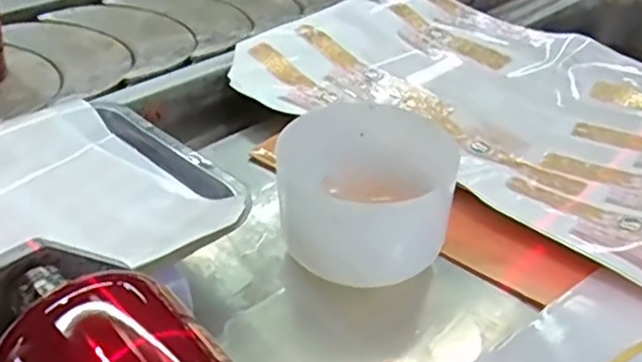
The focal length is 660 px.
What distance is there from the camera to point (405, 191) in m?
0.506

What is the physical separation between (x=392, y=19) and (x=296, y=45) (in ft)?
0.482

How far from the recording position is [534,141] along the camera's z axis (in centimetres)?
62.3

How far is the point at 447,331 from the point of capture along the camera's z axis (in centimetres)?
43.5

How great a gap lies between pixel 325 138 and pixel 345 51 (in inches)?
9.24

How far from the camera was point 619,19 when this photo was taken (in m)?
1.010

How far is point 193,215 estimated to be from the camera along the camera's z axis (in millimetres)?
431

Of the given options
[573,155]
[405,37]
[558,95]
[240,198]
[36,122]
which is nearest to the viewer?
[240,198]

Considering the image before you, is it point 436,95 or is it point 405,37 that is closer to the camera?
point 436,95

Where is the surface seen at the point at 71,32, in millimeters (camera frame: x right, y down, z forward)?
(-259, -154, 691)

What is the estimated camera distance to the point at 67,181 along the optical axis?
469mm

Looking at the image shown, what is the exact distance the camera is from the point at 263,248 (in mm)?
490

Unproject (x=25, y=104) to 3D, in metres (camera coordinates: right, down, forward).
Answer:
(-0.257, -0.067, 0.577)

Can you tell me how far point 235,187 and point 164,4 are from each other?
41.2 cm

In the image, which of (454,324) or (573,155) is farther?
(573,155)

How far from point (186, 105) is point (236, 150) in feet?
0.225

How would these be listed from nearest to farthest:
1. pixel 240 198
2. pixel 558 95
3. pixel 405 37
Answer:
pixel 240 198 < pixel 558 95 < pixel 405 37

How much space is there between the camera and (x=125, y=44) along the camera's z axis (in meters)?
0.696

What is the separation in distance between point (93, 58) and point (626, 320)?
532 mm

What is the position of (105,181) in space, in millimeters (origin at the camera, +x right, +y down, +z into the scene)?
(-153, 0, 470)

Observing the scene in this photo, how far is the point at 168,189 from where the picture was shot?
1.503 ft

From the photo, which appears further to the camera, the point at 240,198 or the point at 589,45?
the point at 589,45

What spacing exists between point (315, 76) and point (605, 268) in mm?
338
